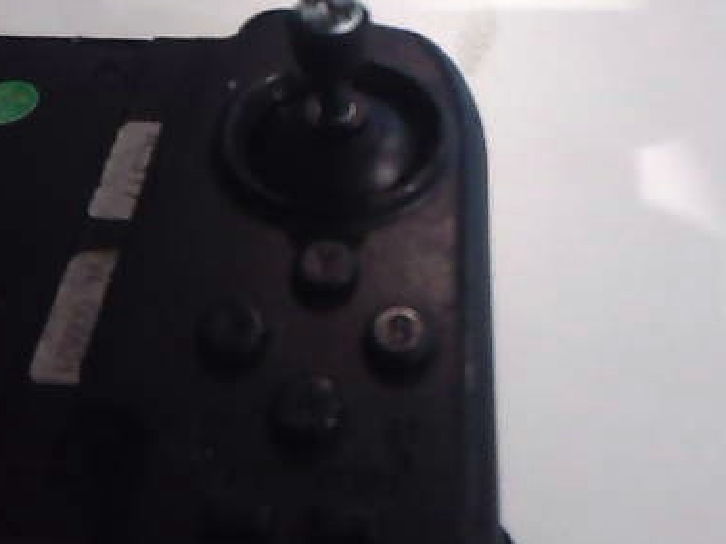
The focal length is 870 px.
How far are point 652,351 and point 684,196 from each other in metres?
0.034

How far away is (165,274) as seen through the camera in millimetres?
102

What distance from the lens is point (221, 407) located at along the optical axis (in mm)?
92

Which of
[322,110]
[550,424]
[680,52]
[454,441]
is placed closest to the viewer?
[454,441]

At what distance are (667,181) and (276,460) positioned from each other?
10.5 cm

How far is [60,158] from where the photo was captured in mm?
132

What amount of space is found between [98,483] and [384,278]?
3.8cm

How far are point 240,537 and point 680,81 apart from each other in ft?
0.443

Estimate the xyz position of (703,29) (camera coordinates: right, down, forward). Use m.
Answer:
(0.073, -0.052, 0.182)

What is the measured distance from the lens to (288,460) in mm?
88

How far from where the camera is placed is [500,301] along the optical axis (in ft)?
0.494

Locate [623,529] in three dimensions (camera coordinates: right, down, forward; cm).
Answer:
(3.8, 3.8, 13.1)

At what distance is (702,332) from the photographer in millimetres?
146

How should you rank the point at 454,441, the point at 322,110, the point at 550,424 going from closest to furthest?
1. the point at 454,441
2. the point at 322,110
3. the point at 550,424

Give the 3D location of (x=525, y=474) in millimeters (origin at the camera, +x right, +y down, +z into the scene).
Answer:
(25, 31, 136)

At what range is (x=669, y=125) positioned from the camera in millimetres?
169

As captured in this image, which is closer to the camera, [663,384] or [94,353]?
[94,353]

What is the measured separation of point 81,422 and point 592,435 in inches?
3.10

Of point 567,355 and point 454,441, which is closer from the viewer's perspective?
point 454,441

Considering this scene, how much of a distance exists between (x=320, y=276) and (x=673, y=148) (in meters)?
0.097

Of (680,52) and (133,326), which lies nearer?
(133,326)

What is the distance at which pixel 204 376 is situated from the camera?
0.094 m

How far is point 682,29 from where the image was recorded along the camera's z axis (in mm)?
183
